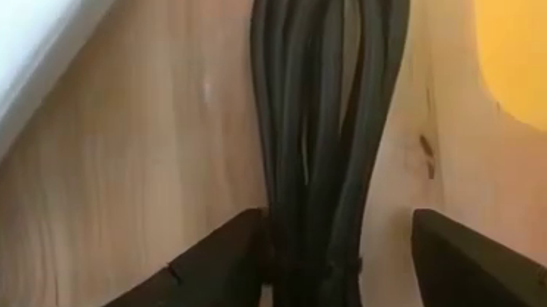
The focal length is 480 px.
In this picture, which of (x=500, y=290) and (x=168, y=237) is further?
(x=168, y=237)

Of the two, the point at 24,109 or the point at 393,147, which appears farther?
the point at 393,147

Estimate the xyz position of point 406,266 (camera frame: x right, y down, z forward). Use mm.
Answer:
(30, 25, 106)

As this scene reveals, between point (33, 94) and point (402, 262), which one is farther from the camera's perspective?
point (402, 262)

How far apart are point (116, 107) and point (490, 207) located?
86 millimetres

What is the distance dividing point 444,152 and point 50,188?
0.086 metres

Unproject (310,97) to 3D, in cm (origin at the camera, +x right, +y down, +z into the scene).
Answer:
(0.8, -1.1, 9.6)

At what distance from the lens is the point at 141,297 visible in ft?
0.217

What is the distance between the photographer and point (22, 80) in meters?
0.078

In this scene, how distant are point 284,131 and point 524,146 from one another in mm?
56

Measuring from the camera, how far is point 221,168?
0.104 m

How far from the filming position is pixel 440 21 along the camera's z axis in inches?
4.14

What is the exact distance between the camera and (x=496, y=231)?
10.7cm

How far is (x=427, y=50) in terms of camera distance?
0.105 meters

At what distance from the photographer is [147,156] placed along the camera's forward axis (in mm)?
104

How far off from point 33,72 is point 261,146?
45 millimetres

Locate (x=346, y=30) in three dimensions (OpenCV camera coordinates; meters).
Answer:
(0.015, -0.025, 0.098)

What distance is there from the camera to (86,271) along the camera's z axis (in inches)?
4.07

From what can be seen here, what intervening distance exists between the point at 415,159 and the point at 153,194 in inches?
2.28

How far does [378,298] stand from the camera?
105 millimetres

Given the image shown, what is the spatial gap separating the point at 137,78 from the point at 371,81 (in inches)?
1.95
